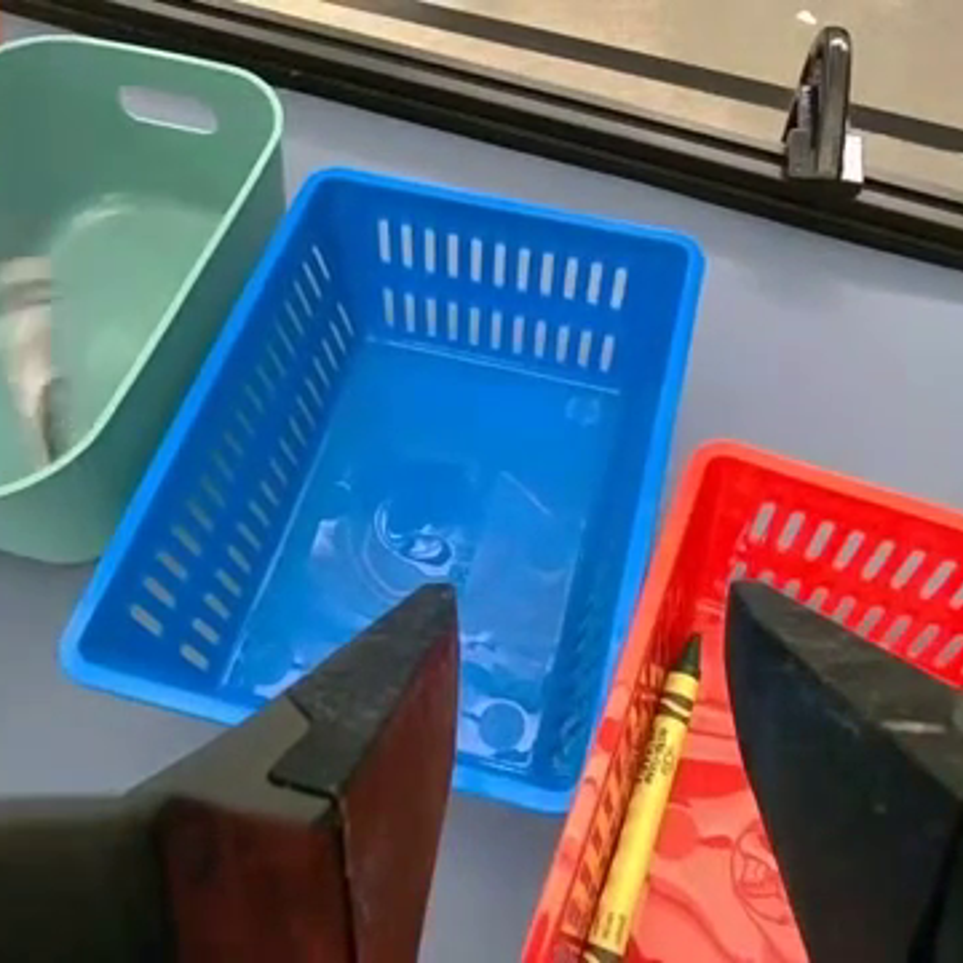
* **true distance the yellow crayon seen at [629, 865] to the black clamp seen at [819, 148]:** 9.2 inches
